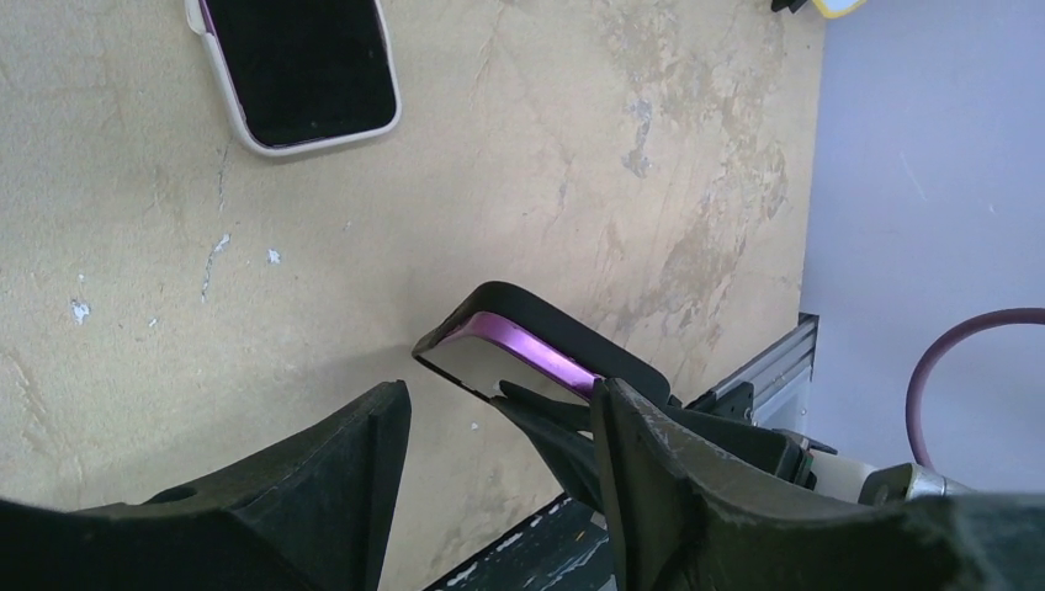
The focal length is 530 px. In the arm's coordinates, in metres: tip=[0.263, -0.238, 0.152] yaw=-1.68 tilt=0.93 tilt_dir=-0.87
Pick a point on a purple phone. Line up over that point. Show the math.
Purple phone: pixel (532, 346)
Where the gripper would land: (307, 304)
Offset right in the picture: about 0.010 m
Offset up in the picture: about 0.011 m, ignoring height (the point only appears below the landing spot because of the viewpoint)
Picture right, in the arm's axes = (cos(yaw), sin(yaw)) = (cos(-1.68), sin(-1.68)) = (-0.109, -0.994)
Picture up, in the arm's axes = (-sin(yaw), cos(yaw)) = (0.994, -0.109)
Move = offset right * picture right + offset up * picture up = 0.010 * (-0.109, -0.994) + 0.011 * (0.994, -0.109) = (0.010, -0.011) m
Target = tip + move = (0.263, -0.238) + (0.010, -0.011) = (0.273, -0.249) m
Length of the move = sqrt(0.010^2 + (-0.011)^2) = 0.015 m
Already lined up (within 0.02 m)? 0.015 < 0.02, so yes
